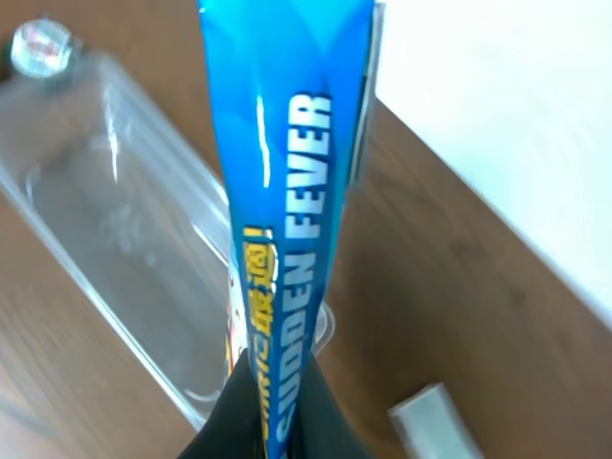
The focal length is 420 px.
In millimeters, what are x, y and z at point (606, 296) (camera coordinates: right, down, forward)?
(377, 84, 546)

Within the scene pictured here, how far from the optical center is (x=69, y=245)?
0.376 meters

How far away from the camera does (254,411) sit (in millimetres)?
69

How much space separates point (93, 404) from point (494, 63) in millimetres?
506

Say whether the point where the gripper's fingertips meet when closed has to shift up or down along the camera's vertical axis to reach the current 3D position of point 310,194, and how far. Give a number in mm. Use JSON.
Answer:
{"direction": "up", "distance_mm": 39}

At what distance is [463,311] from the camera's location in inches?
19.57

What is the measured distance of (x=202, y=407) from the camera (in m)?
0.366

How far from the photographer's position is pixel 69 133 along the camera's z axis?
41.5cm

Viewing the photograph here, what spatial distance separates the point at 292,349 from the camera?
2.42 inches

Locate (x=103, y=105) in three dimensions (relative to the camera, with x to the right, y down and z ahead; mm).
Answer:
(-223, -137, 439)

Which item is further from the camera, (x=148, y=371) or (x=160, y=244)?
(x=160, y=244)

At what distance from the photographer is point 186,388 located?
14.45 inches

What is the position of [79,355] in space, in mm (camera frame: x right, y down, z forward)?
(-198, 110, 347)

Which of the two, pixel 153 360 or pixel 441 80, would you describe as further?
pixel 441 80

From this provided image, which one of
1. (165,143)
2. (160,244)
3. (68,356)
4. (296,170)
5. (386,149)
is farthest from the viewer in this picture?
(386,149)

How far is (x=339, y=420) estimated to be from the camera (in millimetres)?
63

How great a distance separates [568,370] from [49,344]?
568 millimetres

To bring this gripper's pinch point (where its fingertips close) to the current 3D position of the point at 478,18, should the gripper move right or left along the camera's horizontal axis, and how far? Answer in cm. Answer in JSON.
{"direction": "right", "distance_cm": 18.0}

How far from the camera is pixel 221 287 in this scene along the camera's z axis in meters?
0.410

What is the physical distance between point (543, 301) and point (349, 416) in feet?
1.001

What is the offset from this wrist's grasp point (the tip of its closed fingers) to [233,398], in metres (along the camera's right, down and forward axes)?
(-0.005, -0.006, -0.027)

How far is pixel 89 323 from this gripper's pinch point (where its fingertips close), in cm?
32.8

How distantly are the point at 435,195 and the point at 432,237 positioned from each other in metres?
0.061

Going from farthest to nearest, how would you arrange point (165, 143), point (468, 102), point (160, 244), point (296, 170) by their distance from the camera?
point (468, 102), point (165, 143), point (160, 244), point (296, 170)

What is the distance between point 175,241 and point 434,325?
0.982ft

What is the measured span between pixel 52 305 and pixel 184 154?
201mm

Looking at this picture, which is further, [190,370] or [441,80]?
[441,80]
